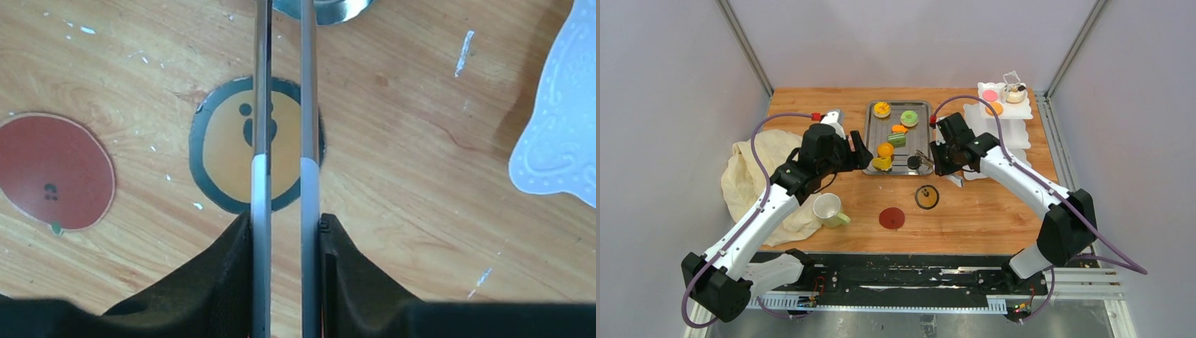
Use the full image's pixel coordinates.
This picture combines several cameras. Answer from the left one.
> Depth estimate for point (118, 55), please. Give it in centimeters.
Looks like 27.2 cm.
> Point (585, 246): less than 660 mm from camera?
yep
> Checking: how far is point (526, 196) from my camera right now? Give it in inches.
Roughly 10.6 in from the viewpoint.
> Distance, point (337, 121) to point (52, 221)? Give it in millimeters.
Close to 208 mm.
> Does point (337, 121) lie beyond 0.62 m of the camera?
nope
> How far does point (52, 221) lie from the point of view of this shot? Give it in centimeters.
31.2 cm.
